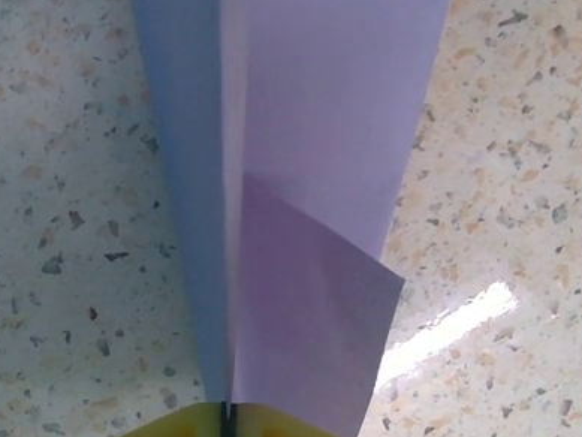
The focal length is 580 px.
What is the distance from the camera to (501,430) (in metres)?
0.125

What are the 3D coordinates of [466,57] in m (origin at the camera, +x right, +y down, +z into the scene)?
(0.032, -0.030, 0.113)

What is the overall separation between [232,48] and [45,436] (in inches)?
3.23

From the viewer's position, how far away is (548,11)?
115mm

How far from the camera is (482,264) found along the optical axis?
0.392 feet

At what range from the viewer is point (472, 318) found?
0.121m

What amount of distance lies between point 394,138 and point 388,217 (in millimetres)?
15

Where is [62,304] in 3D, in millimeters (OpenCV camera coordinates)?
(-43, 16, 106)

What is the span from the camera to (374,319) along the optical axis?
11.6cm

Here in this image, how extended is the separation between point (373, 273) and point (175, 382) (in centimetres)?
4.4

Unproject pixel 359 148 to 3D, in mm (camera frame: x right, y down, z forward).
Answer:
(12, -13, 110)

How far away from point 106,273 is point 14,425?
0.118ft

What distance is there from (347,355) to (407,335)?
0.013 metres

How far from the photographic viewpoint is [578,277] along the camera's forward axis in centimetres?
12.3

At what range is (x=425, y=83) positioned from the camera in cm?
11.2

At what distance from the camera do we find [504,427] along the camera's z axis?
4.93 inches

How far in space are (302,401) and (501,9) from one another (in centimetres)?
8.3

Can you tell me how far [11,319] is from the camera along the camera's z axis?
0.344ft
